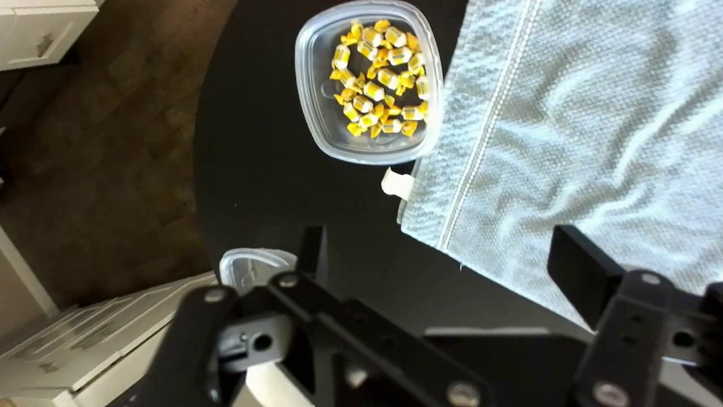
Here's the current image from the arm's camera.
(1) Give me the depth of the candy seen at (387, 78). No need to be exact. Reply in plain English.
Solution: The candy seen at (387, 78) lies at roughly 19in from the camera.
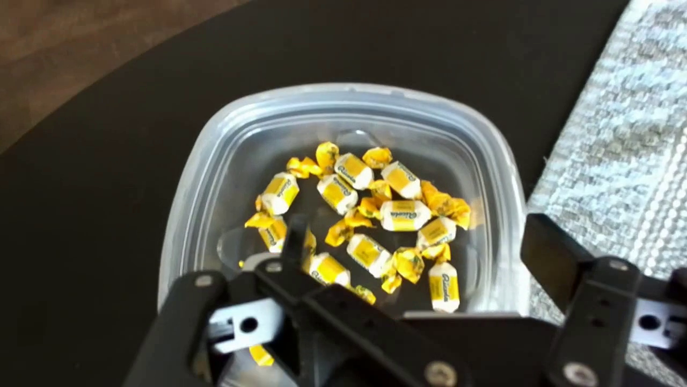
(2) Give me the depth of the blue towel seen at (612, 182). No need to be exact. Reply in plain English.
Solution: The blue towel seen at (612, 182) lies at roughly 8in from the camera.
